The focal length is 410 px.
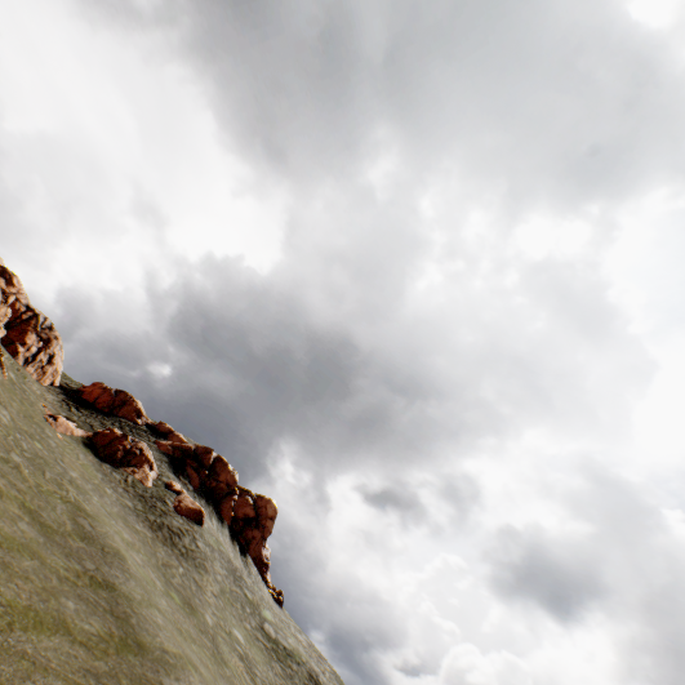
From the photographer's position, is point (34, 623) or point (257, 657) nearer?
point (34, 623)

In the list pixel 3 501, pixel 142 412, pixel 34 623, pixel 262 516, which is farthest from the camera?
pixel 262 516

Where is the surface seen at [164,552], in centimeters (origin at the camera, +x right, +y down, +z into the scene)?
(-1128, 1322, 2479)

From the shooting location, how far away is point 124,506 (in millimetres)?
26429

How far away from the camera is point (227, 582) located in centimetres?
2927

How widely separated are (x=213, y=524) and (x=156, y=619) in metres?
26.3

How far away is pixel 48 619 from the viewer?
10.1 meters

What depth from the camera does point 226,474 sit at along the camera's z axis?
4427 cm

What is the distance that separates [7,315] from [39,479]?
70.1ft

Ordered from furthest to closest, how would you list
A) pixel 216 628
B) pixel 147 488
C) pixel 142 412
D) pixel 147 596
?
pixel 142 412
pixel 147 488
pixel 216 628
pixel 147 596

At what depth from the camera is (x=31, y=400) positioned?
29.7 m

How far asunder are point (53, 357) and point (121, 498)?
20724mm

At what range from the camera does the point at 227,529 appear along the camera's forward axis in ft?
139

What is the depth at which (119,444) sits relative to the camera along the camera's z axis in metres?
33.7

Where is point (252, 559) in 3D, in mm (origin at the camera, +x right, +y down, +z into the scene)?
(-11455, 26887, 49674)

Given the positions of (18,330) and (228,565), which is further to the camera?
(18,330)

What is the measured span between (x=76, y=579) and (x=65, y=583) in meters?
0.84

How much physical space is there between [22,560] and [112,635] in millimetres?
3492

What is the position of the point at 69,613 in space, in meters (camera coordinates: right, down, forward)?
(-7.88, 7.77, 11.10)

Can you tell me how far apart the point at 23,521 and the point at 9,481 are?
2.51 meters

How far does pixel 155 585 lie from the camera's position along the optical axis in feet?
62.7

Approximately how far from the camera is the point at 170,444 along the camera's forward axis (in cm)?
4225

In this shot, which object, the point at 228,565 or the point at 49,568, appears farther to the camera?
the point at 228,565
